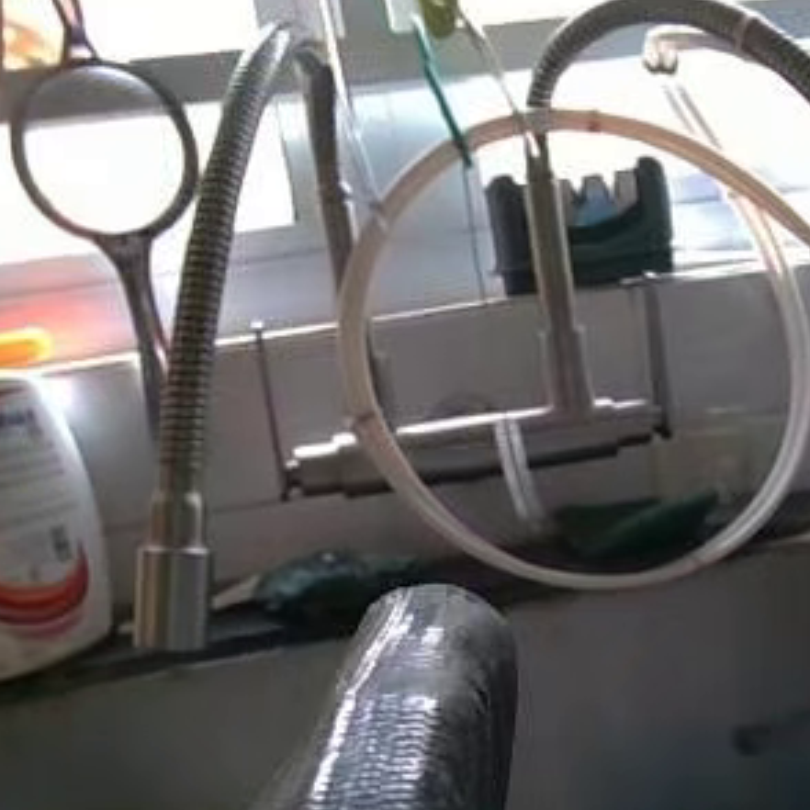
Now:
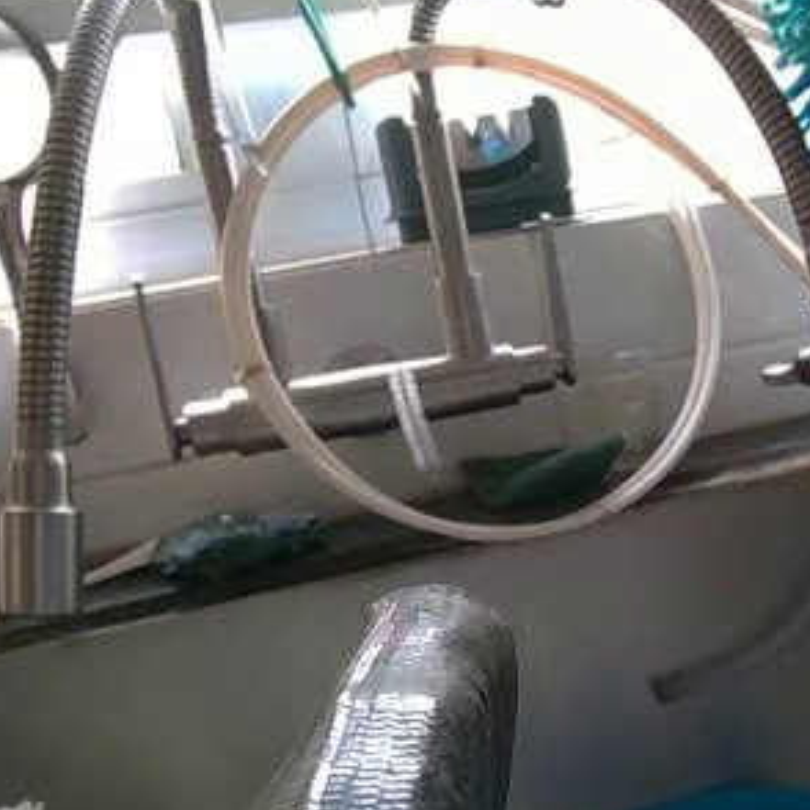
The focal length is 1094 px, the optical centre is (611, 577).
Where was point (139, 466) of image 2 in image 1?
[247, 505]
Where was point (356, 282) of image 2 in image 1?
[466, 332]
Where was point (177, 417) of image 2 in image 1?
[289, 459]
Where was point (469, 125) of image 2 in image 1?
[575, 184]
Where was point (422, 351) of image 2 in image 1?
[525, 401]
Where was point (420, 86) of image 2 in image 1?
[538, 148]
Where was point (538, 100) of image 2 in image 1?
[643, 161]
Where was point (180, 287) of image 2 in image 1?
[298, 333]
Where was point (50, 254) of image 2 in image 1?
[198, 307]
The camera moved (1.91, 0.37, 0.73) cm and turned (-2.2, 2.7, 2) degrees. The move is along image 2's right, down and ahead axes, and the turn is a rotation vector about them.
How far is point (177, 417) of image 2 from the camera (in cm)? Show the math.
In image 1: (289, 459)
Lens distortion: small
With the camera's turn undone = (289, 459) rotated by (2.2, -2.7, -2) degrees = (226, 427)
Parallax in x = 226 - 177 = 49 px
Pixels from centre = 226 - 611 = -385 px
Depth = (focal length * move right - pixels from centre * move ahead) / parallax = (1094 * 1.91 - (-385) * 0.73) / 49 = (2089.54 - (-281.05)) / 49 = 2370.59 / 49 = 48.4 cm
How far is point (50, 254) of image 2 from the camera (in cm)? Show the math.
In image 1: (198, 307)
Lens distortion: small
With the camera's turn undone = (198, 307) rotated by (2.2, -2.7, -2) degrees = (123, 272)
Parallax in x = 123 - 50 = 73 px
Pixels from centre = 123 - 611 = -488 px
Depth = (focal length * move right - pixels from centre * move ahead) / parallax = (1094 * 1.91 - (-488) * 0.73) / 73 = (2089.54 - (-356.24)) / 73 = 2445.78 / 73 = 33.5 cm
